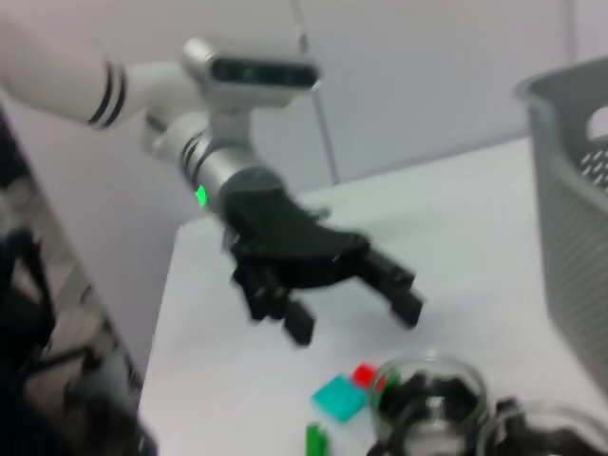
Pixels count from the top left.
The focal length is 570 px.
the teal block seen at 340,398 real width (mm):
32
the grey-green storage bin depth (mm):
425
